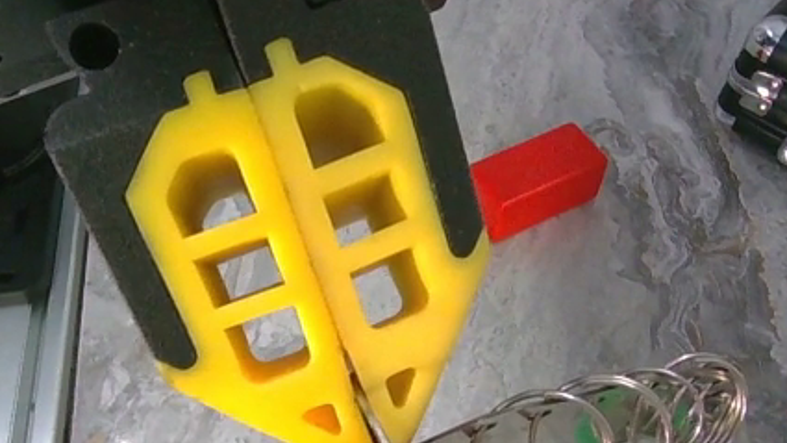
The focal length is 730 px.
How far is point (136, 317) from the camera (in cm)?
9.7
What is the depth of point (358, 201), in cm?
10.4
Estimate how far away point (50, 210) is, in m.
0.368
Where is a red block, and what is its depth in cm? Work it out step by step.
Position in the image: (547, 175)
Endpoints: (524, 141), (555, 214)
Size in pixels = √((555 - 524)² + (214 - 141)²) = 79 px
Actual size ≈ 3.8 cm
Distance = focal length × actual size / size in pixels = 730 × 3.8 / 79 = 35.1 cm
